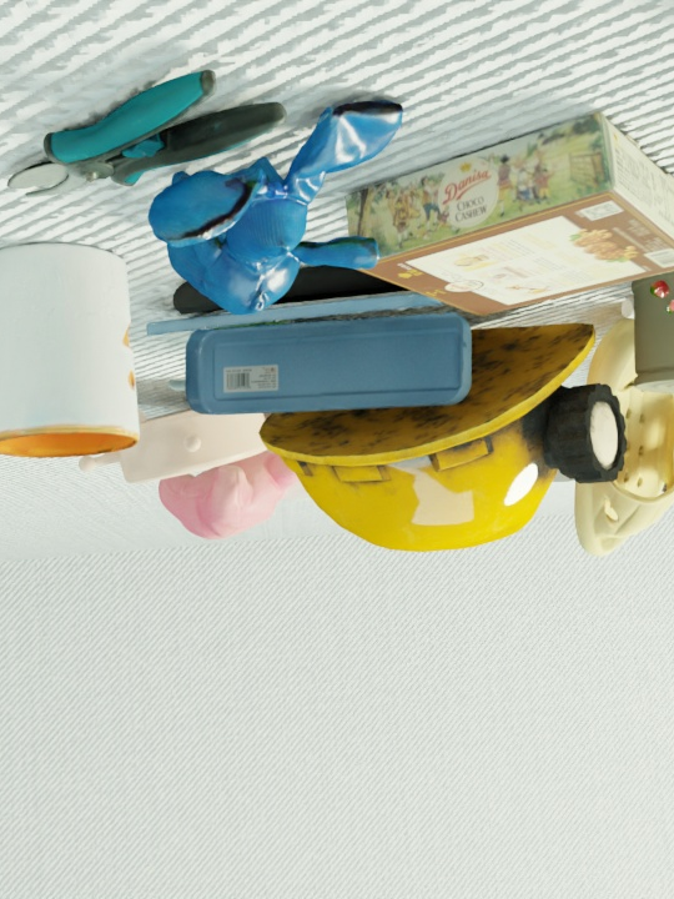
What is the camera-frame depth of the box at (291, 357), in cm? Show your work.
Opposite edges: (185, 362), (472, 351)
Physical size across the view ≈ 18.3 cm
Size in the image = √((472 − 185)² + (362 − 351)²) = 287 px
Focal length ≈ 1150 px
Distance = focal length × physical size / size in the image = 1150 × 18.3 / 287 = 73.3 cm
